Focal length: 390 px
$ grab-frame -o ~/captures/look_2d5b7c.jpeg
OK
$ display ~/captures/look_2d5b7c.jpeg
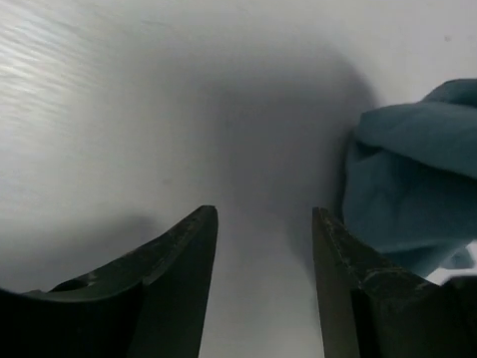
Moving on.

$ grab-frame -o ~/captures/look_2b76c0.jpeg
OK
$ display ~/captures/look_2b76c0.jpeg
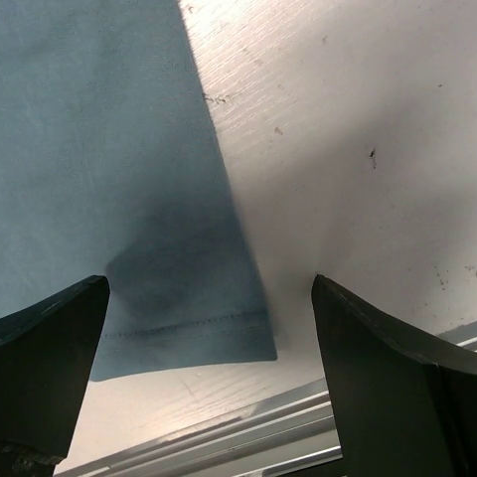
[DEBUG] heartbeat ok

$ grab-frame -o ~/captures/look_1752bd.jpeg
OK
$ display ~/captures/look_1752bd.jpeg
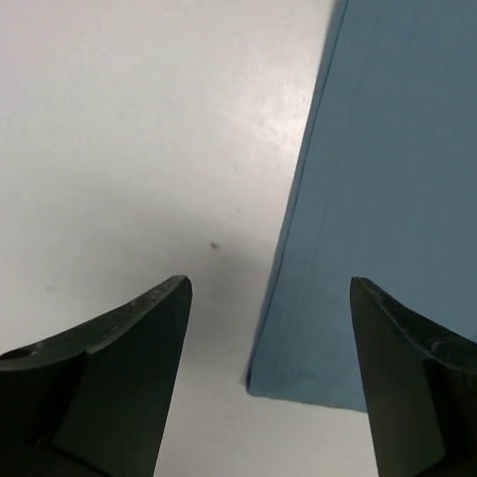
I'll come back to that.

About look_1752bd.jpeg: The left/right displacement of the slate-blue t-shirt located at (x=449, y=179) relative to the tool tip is 12.4cm to the right.
